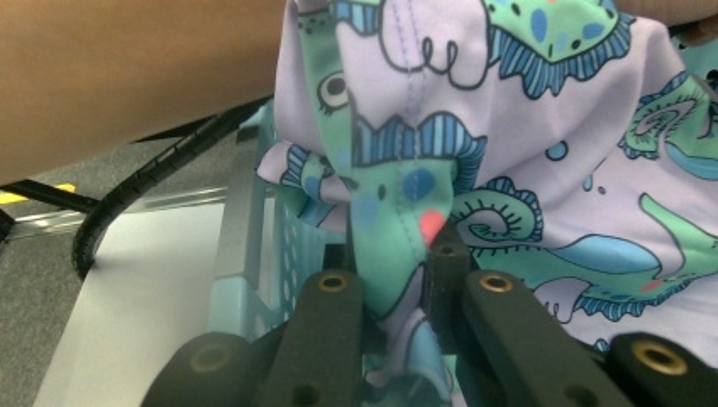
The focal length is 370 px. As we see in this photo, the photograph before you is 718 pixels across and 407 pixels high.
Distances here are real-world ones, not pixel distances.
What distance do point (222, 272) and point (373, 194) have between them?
67 millimetres

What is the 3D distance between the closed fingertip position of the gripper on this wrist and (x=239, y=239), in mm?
52

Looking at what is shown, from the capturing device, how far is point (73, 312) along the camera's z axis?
0.658 feet

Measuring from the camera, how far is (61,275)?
1.08 meters

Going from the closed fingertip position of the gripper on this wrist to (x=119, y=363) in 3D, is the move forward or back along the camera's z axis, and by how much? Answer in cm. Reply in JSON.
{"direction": "forward", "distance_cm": 6.9}

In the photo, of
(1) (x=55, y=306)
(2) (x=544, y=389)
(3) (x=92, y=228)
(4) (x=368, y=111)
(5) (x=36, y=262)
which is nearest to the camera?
(2) (x=544, y=389)

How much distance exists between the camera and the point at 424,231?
0.274 ft

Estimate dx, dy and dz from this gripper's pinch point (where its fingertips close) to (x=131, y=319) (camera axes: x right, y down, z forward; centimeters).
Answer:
(-13.1, 5.4, 8.4)

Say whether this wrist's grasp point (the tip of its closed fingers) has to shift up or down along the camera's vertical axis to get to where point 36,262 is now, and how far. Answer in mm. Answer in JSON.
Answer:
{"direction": "down", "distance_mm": 171}

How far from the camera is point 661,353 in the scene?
0.06 m

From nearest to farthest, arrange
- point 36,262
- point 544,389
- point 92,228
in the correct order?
1. point 544,389
2. point 92,228
3. point 36,262

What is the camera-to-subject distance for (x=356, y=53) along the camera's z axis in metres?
0.07

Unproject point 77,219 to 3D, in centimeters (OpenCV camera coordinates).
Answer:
(-94.0, 5.1, 122.0)

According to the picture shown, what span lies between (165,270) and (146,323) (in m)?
0.03

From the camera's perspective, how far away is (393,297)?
0.08 metres

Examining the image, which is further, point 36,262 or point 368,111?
point 36,262

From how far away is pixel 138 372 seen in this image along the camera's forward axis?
0.582 ft

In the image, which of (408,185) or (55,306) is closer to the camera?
(408,185)

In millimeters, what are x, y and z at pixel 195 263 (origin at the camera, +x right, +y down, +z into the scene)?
(-95, 35, 216)

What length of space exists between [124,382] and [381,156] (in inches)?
7.07

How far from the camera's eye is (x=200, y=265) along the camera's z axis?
21.5 cm

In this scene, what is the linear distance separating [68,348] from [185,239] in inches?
3.07

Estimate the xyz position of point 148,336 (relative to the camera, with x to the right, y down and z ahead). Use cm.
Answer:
(-10.8, 6.8, 18.9)

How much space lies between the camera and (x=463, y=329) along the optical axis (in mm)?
79

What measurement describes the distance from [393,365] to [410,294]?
0.02m

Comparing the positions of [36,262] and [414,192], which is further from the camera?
[36,262]

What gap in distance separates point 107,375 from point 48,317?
1.11 m
